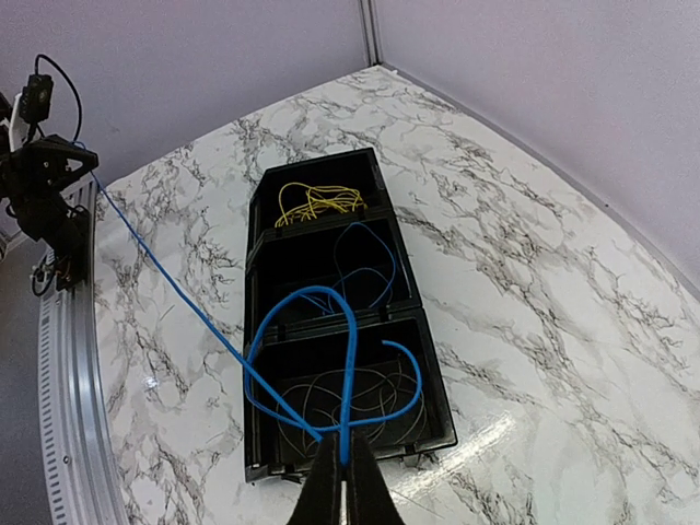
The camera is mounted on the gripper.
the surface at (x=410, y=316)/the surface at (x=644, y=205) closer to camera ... the surface at (x=410, y=316)
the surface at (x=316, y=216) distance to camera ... 45.2 cm
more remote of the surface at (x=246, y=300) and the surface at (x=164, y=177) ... the surface at (x=164, y=177)
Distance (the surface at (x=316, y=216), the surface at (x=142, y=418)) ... 31.8 cm
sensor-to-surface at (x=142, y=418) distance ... 36.5 cm
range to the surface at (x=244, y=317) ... 39.2 cm
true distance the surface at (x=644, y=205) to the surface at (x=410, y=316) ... 38.1 cm
